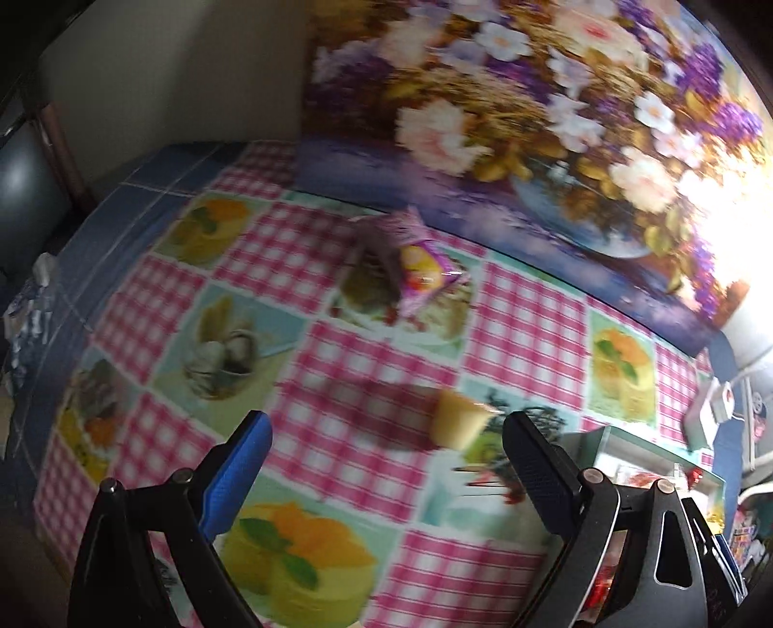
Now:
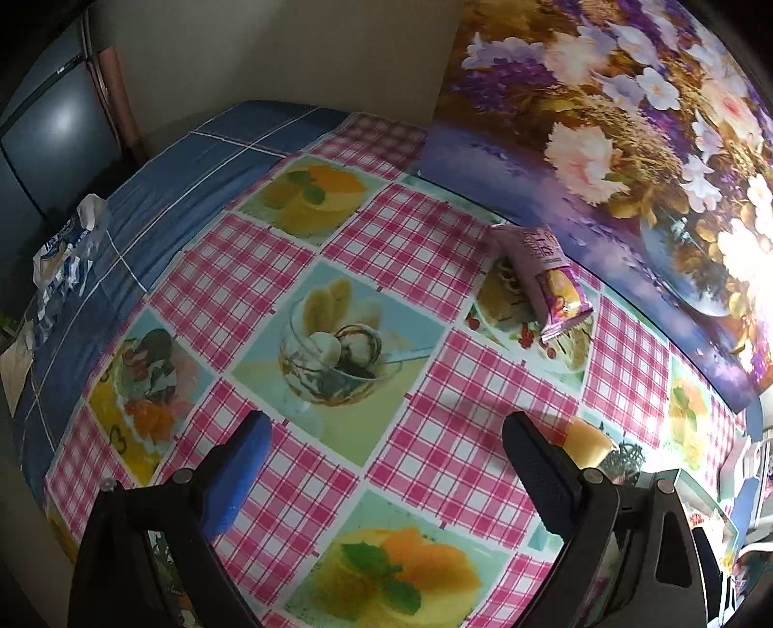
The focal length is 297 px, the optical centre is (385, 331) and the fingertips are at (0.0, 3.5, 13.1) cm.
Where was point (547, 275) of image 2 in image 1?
[399, 253]
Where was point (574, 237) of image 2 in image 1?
[445, 212]
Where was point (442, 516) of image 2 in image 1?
[321, 491]
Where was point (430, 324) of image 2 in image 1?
[295, 319]
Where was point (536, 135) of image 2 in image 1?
[385, 126]
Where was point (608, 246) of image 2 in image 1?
[484, 212]
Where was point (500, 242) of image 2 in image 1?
[360, 233]
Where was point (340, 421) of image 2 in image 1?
[227, 412]
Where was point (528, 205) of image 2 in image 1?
[393, 193]
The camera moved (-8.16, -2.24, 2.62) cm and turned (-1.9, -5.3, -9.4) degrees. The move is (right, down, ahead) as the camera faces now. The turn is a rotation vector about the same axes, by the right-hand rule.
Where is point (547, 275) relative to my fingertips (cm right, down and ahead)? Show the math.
Same point in image 1: (399, 253)
Lens distortion: too large to triangulate
Depth by eye ≈ 20.4 cm
Right of the camera ≈ 12.7 cm
Down from the camera ≈ -4.4 cm
From the fingertips = (right, down, depth) - fingertips = (12.7, -4.4, 20.4) - (0.0, 3.5, 13.1) = (12.7, -7.9, 7.3) cm
If I closed now, would that point be between the fingertips? no
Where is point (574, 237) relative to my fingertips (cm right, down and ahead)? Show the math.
Same point in image 1: (445, 212)
Lens distortion: too large to triangulate
Depth by eye ≈ 24.2 cm
Right of the camera ≈ 18.9 cm
Down from the camera ≈ -9.4 cm
From the fingertips = (right, down, depth) - fingertips = (18.9, -9.4, 24.2) - (0.0, 3.5, 13.1) = (18.9, -12.9, 11.1) cm
If I closed now, would that point be between the fingertips? no
